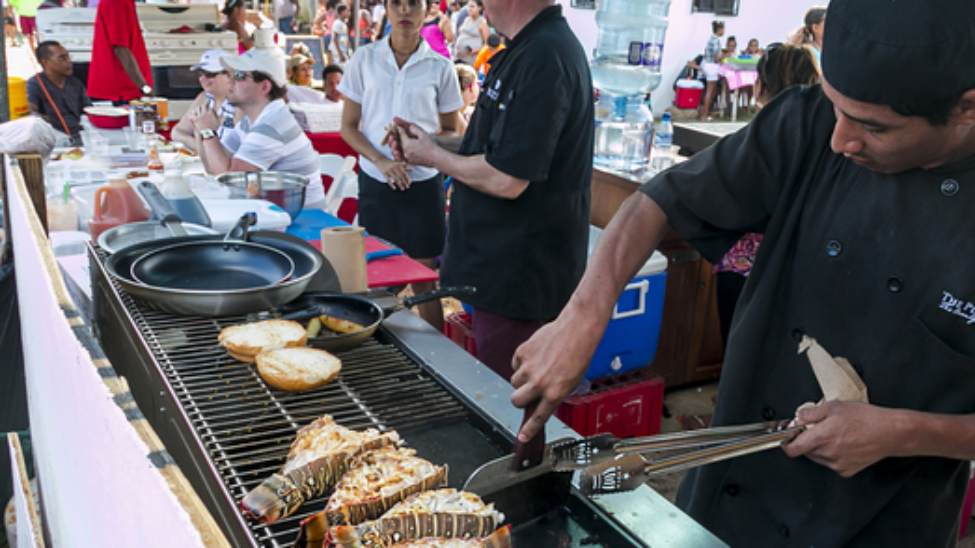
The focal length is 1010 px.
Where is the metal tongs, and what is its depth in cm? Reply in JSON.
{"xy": [675, 448], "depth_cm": 106.9}
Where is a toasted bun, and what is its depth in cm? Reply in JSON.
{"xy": [261, 338], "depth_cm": 131.9}
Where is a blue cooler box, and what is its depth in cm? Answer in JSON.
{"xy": [632, 321], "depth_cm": 241.5}
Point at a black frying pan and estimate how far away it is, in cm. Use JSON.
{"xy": [230, 301], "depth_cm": 137.3}
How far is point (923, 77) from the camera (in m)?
1.080
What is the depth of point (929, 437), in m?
1.160
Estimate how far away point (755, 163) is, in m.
1.291
